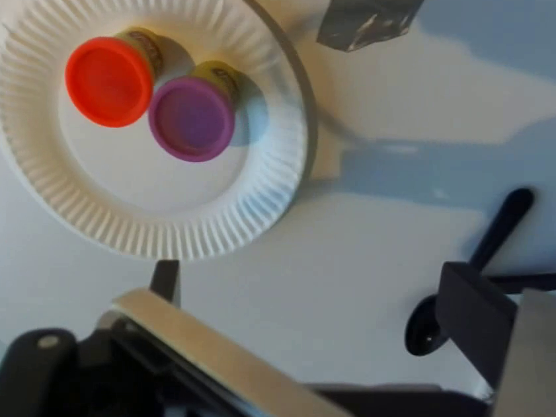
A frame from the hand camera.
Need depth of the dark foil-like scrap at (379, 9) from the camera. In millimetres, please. 271 mm.
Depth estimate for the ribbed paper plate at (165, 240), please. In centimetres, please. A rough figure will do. 39 cm.
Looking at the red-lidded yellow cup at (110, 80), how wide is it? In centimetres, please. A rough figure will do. 5 cm.
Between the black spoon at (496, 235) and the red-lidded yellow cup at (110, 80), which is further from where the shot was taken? The black spoon.
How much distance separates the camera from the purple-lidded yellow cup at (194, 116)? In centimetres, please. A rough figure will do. 27 cm.
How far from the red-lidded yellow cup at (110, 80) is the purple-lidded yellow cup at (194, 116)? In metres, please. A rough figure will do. 0.05 m.
